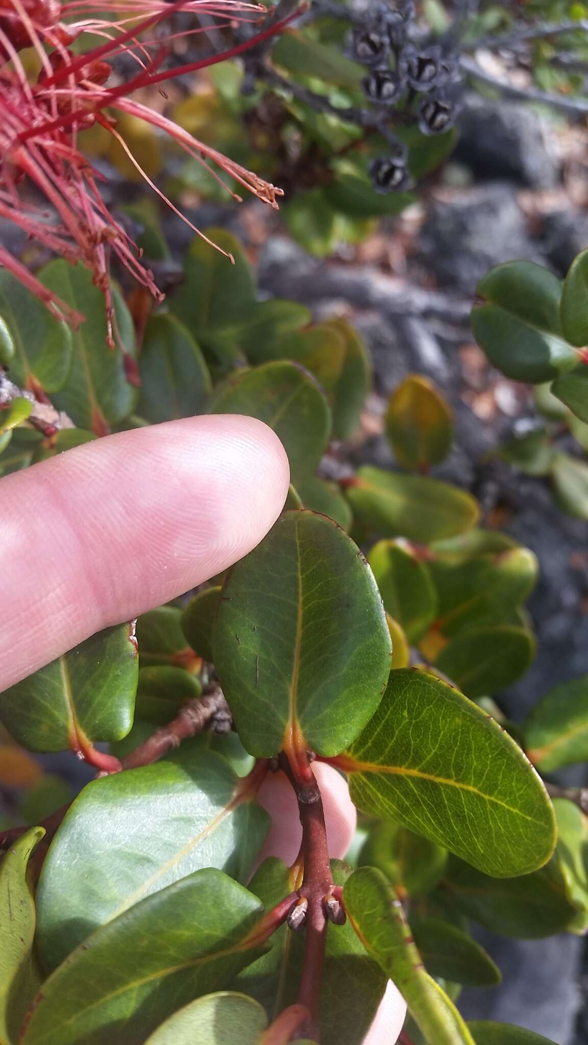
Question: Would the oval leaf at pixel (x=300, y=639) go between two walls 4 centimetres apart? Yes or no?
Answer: Yes

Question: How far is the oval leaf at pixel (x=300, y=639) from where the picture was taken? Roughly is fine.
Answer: Around 11 centimetres

